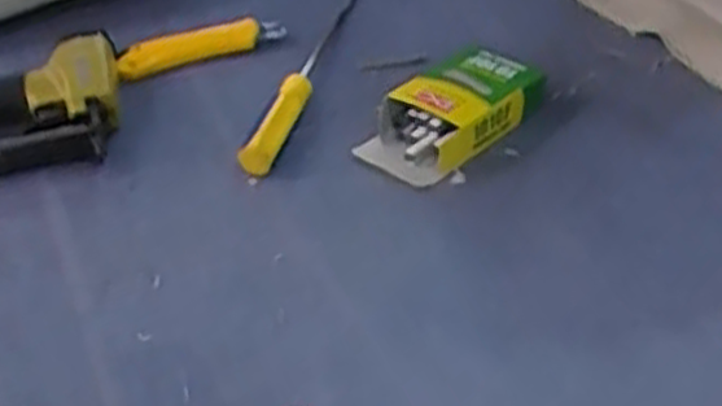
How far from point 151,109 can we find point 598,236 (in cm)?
36.8

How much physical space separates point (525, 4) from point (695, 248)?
370 mm

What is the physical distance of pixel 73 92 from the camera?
0.737m

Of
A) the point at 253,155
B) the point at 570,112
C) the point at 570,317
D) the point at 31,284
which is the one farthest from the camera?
the point at 570,112

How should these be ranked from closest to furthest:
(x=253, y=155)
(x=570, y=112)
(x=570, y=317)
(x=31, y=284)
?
(x=570, y=317), (x=31, y=284), (x=253, y=155), (x=570, y=112)

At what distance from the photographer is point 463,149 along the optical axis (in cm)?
73.0

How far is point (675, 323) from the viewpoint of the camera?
582 millimetres

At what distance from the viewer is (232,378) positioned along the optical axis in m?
0.561

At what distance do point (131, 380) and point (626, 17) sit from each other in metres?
0.584

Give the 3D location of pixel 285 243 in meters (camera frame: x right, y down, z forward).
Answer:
(-0.052, 0.028, 0.657)

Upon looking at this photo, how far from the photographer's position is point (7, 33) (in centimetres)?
85.3

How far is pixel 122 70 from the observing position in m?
0.815

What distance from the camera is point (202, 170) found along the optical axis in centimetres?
71.9

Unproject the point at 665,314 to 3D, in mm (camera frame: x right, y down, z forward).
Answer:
(185, 68, 586)

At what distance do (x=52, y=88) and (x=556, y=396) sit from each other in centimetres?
43.8

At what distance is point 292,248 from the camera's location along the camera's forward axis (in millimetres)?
655

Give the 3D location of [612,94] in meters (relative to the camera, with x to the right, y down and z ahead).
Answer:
(0.211, -0.091, 0.811)

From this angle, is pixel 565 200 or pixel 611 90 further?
pixel 611 90

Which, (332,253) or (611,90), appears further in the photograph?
(611,90)

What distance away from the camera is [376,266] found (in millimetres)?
638

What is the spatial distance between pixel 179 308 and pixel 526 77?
344mm

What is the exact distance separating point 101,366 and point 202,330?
6.6 cm

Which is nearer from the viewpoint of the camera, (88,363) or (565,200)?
(88,363)
